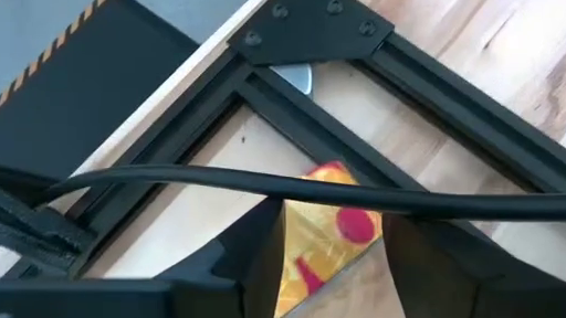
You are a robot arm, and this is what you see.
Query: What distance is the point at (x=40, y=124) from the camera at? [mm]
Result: Close to 1139 mm.
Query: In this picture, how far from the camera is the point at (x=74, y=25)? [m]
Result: Approximately 1.224 m.
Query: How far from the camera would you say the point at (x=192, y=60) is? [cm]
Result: About 21.0 cm from the camera.
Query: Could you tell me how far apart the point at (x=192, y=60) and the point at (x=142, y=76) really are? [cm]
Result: Around 102.9 cm, point to point.
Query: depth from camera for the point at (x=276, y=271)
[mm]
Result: Somewhere near 88 mm.
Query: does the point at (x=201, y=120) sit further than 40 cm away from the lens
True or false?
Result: False
